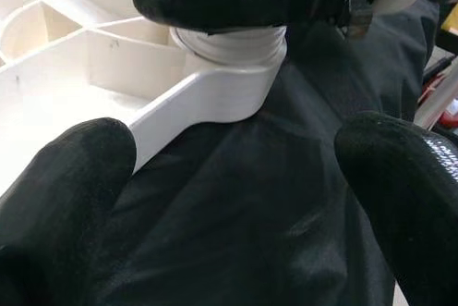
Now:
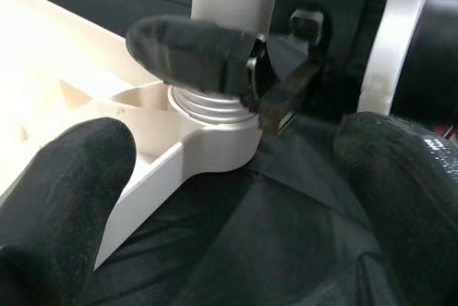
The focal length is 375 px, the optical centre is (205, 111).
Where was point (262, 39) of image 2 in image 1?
moved
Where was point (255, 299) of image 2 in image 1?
[240, 226]
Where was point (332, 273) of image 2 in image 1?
[320, 202]
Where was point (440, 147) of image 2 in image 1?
on the gripper
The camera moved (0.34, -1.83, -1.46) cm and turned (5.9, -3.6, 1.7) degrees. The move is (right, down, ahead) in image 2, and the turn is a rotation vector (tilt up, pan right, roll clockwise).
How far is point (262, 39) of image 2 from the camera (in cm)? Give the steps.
Match in image 1: it moved, so can't triangulate
Depth ~ 12.0 cm
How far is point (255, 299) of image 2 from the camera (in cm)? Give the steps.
Match in image 1: (240, 226)
Lens distortion: small
With the camera's turn undone = (240, 226) rotated by (-5.9, 3.6, -1.7) degrees = (270, 269)
Parallax in y = 269 - 299 = -30 px
Pixels from centre = 269 - 111 = 158 px
Depth = (focal length * move down - pixels from centre * move ahead) / parallax = (375 * (-1.83) - 158 * (-1.46)) / (-30) = (-686.25 - (-230.68)) / (-30) = -455.57 / (-30) = 15.2 cm
